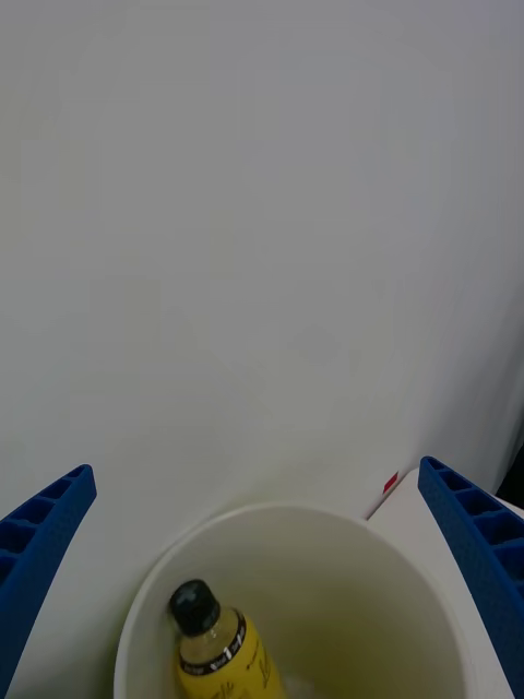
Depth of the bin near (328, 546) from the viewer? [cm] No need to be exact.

Roughly 34 centimeters from the viewpoint.

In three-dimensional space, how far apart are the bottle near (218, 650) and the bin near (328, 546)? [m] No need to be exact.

About 0.11 meters.

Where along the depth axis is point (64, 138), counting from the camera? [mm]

Depth: 178 millimeters.

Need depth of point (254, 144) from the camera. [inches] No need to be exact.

I'd say 10 inches.

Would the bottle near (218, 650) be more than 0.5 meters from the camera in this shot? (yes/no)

No.

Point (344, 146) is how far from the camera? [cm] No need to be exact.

About 31 centimeters.

